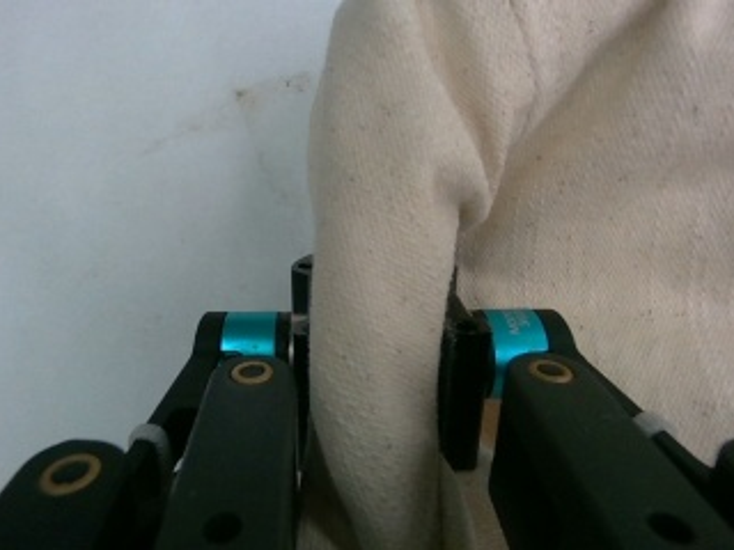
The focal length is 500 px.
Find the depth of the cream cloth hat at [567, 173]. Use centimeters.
12.7 cm.

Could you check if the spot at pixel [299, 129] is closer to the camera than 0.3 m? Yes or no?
yes

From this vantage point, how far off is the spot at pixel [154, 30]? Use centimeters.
The spot at pixel [154, 30] sits about 15.6 cm away.

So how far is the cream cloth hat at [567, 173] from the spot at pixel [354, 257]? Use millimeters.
They're about 74 mm apart.

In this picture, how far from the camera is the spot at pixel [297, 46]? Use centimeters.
I'd estimate 16.1 cm.

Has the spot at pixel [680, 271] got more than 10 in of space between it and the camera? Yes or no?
no

